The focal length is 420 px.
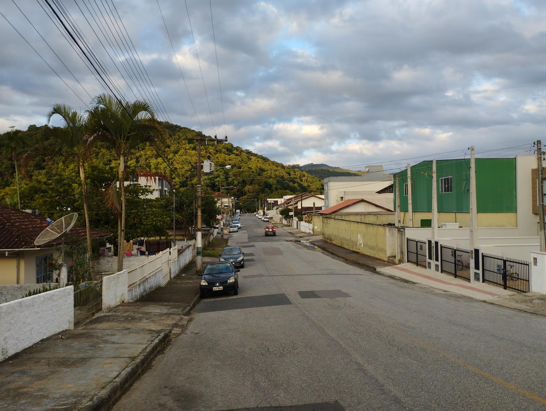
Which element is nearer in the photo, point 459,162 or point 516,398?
point 516,398

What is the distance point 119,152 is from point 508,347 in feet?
46.8

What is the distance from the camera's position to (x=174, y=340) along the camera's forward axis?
10203 millimetres

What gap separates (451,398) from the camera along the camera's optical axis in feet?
19.3

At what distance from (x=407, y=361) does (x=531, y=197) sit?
104 ft

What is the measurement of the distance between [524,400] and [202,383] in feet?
15.5

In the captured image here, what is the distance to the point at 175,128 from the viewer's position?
5675cm

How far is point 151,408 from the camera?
5914 millimetres

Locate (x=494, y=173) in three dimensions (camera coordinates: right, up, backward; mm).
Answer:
(17799, 2583, -33938)

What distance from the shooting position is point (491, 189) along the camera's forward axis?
34219 mm

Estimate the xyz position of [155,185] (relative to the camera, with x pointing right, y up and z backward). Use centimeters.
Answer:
(-1484, 251, -5316)

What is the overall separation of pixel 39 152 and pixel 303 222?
5695 centimetres

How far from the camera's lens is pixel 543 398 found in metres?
5.86

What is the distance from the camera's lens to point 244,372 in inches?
291

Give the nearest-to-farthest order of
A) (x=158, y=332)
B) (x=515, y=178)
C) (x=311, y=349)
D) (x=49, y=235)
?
(x=311, y=349) → (x=158, y=332) → (x=49, y=235) → (x=515, y=178)

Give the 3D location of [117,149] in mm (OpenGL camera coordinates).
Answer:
(-6126, 2189, -16578)

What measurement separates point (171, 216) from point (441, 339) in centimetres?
2798

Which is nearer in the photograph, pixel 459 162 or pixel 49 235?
pixel 49 235

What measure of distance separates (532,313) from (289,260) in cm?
1995

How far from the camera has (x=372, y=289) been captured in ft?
59.5

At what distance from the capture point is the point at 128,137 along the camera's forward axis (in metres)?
16.7

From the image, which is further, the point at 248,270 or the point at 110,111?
the point at 248,270

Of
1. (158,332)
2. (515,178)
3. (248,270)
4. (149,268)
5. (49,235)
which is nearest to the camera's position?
(158,332)
